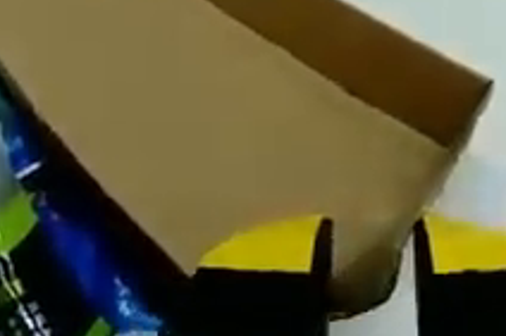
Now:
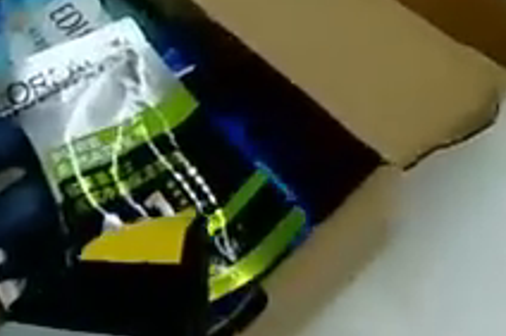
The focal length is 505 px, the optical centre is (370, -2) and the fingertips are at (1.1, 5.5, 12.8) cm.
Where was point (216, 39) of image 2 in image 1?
[49, 137]
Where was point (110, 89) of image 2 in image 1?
out of view
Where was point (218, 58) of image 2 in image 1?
[61, 157]
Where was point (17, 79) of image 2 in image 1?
out of view
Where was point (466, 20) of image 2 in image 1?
[382, 81]
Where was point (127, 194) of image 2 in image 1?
out of view
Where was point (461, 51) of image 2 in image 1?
[374, 119]
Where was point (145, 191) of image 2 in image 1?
out of view
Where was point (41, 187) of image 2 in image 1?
out of view
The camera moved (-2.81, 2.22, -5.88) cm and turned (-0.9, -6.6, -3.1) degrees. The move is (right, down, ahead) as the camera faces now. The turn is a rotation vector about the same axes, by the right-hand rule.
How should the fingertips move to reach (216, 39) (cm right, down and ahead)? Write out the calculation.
In image 1: (49, 137)
Lens distortion: too large to triangulate
Estimated depth ≈ 21.9 cm
Right of the camera ≈ -6.9 cm
Down from the camera ≈ 1.8 cm
Offset = (right, down, depth) − fingertips = (-6.9, 1.8, 21.9) − (1.1, 5.5, 12.8) = (-8.0, -3.7, 9.1) cm
Between the fingers? no
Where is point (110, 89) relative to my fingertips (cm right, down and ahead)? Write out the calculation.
In image 1: out of view, so can't triangulate
Estimated depth ≈ 21.2 cm
Right of the camera ≈ -12.2 cm
Down from the camera ≈ 4.3 cm
Offset = (right, down, depth) − fingertips = (-12.2, 4.3, 21.2) − (1.1, 5.5, 12.8) = (-13.3, -1.2, 8.4) cm
Between the fingers? no
